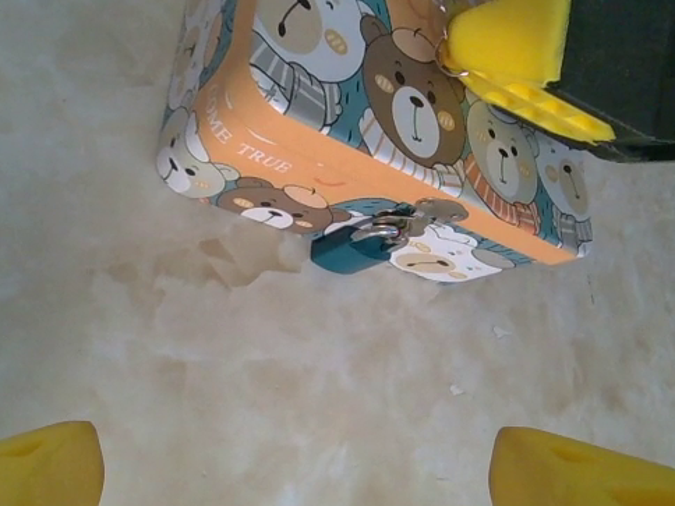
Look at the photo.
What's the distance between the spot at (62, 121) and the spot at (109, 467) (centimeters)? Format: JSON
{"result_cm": 11.6}

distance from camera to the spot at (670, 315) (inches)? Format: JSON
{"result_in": 18.2}

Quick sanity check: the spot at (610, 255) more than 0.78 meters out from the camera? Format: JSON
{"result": false}

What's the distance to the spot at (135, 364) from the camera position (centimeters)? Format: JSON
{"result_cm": 17.8}

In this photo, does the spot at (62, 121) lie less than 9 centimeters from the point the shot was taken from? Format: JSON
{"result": false}

